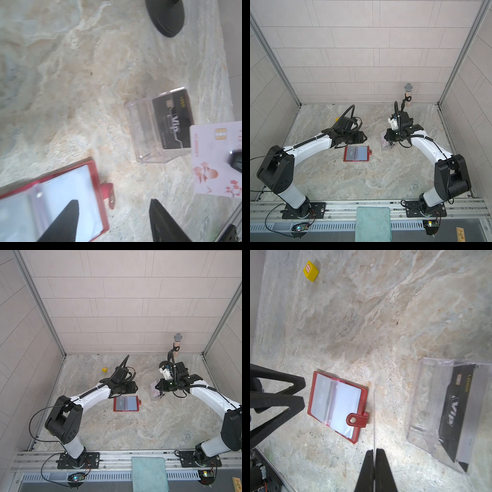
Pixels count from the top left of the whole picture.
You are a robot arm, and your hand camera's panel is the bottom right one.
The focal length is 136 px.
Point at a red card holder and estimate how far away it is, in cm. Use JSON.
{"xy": [335, 405], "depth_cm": 28.8}
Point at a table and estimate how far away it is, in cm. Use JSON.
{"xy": [419, 312], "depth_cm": 21.8}
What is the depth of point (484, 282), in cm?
17.7
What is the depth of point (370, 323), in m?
0.265
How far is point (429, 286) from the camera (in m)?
0.212
